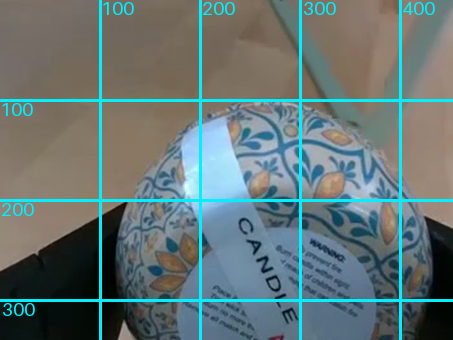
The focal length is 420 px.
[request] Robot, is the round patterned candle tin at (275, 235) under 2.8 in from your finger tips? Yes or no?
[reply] Yes.
